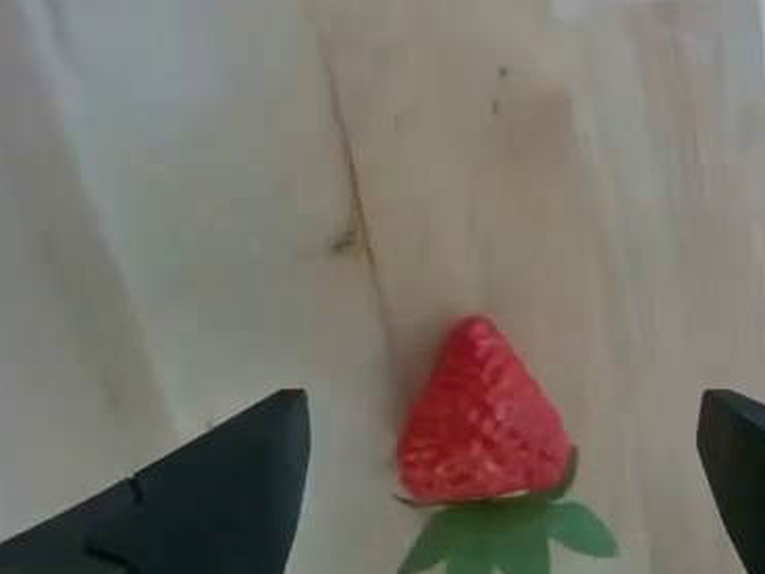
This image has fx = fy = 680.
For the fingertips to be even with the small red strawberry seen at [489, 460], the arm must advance 0.8 cm.
